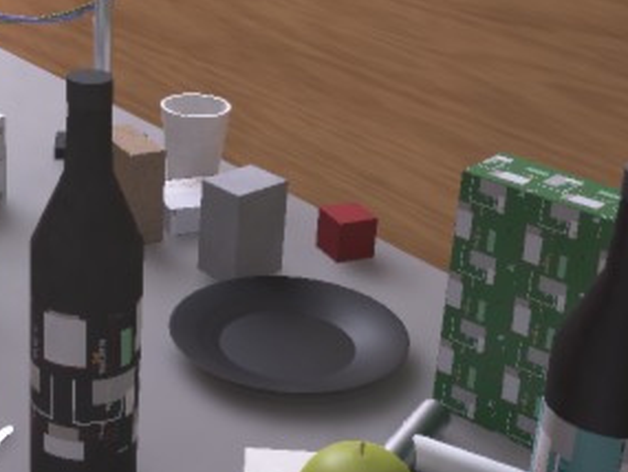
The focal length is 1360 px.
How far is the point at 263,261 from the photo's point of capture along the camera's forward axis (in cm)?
127.8

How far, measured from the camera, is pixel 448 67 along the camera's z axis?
1586 mm

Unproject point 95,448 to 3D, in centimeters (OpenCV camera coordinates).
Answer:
(-14.8, 14.4, 91.9)

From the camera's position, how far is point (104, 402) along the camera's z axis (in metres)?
0.907

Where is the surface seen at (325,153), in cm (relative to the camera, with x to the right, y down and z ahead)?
(1.4, -10.8, 177.8)

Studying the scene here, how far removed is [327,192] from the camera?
179.3 cm

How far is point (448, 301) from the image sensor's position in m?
1.066

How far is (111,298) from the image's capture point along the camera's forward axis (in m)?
0.877

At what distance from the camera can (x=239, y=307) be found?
1.210 meters

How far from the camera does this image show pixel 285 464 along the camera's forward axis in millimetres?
965

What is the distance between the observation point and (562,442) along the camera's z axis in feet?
2.679

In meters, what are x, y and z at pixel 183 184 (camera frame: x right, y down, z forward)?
(-0.135, -0.054, 1.404)
